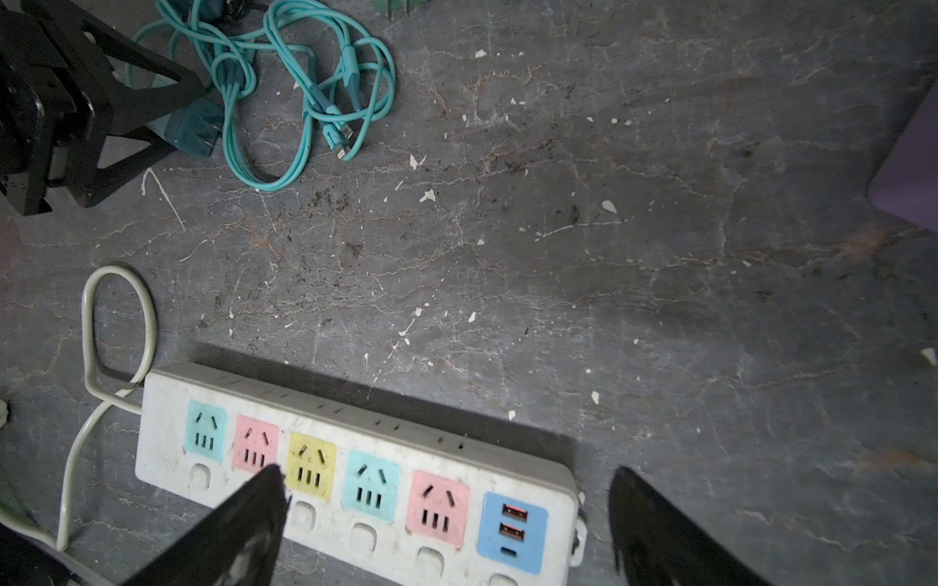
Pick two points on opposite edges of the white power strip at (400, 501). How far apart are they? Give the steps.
Actual size ≈ 31.0 cm
Endpoints: (140, 429), (582, 552)
Apparent size = √((582 - 140)² + (552 - 429)²) = 459 px
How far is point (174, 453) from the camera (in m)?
0.231
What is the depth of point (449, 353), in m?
0.215
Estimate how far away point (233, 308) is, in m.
0.256
